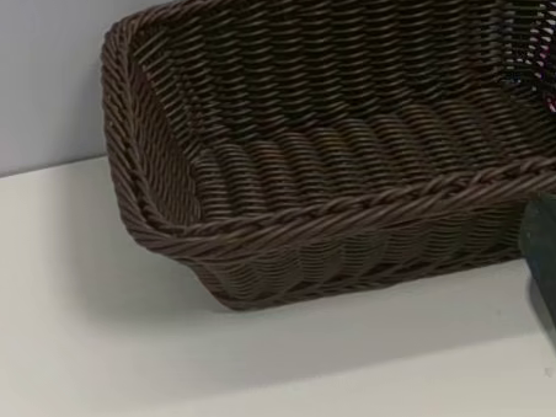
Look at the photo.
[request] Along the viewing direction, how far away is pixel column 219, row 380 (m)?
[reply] About 0.416 m
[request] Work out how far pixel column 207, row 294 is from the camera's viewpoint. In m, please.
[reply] About 0.456 m
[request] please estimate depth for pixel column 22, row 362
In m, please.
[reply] About 0.434 m
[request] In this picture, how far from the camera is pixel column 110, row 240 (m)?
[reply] About 0.493 m
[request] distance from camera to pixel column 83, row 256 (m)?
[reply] About 0.485 m
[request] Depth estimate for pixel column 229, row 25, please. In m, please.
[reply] About 0.484 m
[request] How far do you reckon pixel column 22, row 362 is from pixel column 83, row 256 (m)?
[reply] About 0.080 m
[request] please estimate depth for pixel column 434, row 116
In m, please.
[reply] About 0.535 m
